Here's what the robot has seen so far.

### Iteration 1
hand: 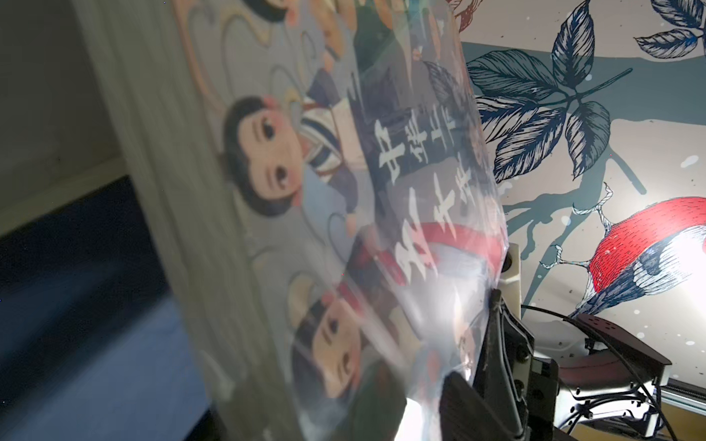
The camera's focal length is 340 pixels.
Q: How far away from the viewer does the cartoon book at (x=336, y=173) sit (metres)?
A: About 0.085 metres

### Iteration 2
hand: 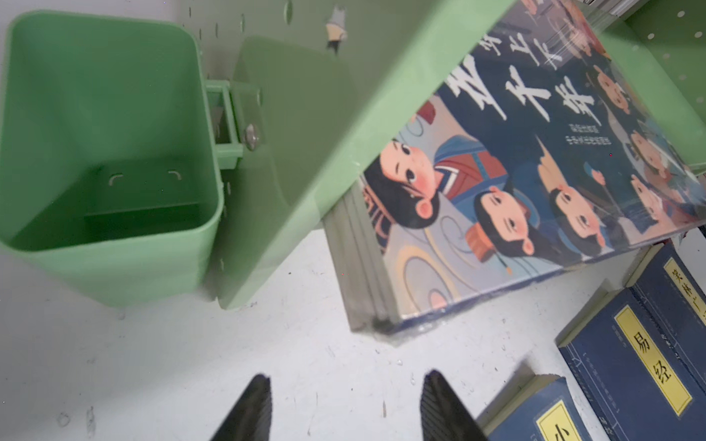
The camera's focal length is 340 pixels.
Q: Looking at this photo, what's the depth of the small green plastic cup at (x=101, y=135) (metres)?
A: About 0.174 metres
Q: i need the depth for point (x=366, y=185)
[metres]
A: About 0.091 metres
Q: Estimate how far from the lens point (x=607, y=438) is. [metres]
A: About 0.304 metres
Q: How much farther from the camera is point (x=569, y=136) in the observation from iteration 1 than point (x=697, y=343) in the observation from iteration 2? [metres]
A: 0.200 metres

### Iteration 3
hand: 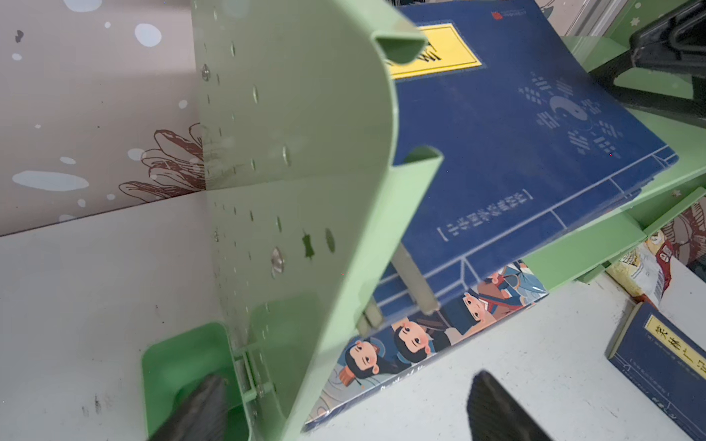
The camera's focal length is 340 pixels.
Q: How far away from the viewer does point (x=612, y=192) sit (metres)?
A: About 0.149 metres
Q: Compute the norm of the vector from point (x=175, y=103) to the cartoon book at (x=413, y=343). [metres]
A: About 0.366 metres
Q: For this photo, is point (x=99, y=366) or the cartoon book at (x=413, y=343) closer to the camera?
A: The cartoon book at (x=413, y=343)
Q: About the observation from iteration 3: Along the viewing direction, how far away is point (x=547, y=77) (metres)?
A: About 0.182 metres
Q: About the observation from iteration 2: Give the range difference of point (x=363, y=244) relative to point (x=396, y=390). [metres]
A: About -0.146 metres
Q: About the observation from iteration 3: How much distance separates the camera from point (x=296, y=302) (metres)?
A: About 0.119 metres
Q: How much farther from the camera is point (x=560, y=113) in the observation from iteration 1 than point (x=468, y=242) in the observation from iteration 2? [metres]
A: 0.499 metres
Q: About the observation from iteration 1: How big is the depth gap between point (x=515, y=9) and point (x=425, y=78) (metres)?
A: About 0.398 metres
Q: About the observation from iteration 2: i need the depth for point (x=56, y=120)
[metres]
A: About 0.139 metres
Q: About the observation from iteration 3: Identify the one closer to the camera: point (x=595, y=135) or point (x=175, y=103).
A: Point (x=595, y=135)
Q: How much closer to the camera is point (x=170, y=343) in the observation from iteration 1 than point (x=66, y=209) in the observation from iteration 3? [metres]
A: 0.290 metres
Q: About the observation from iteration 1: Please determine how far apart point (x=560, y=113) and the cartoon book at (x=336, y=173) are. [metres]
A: About 0.656 metres
